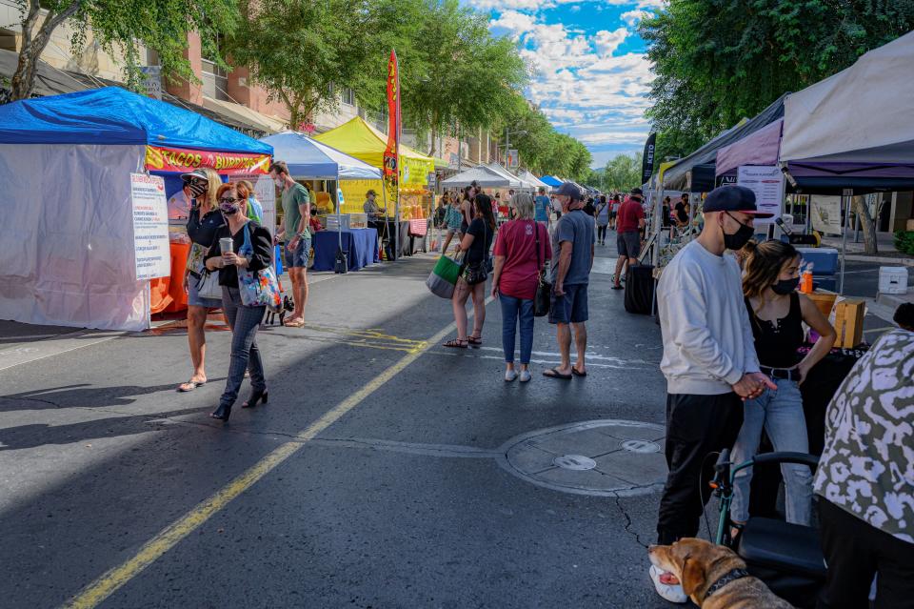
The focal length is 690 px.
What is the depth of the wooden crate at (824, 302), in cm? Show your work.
Edge pixels: (808, 294), (829, 315)
True span ≈ 20.3 cm
Apparent span = sqrt((829 - 808)^2 + (315 - 294)^2) = 30 px
Depth = focal length * true span / apparent span = 690 * 20.3 / 30 = 466.9 cm
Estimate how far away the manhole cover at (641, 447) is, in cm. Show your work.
Edge pixels: (621, 445), (660, 448)
True span ≈ 29.3 cm
Apparent span = sqrt((660 - 621)^2 + (448 - 445)^2) = 39 px
Depth = focal length * true span / apparent span = 690 * 29.3 / 39 = 518.4 cm
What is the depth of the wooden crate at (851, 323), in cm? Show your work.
Edge pixels: (851, 298), (847, 348)
True span ≈ 32.3 cm
Apparent span = sqrt((851 - 847)^2 + (348 - 298)^2) = 50 px
Depth = focal length * true span / apparent span = 690 * 32.3 / 50 = 445.7 cm
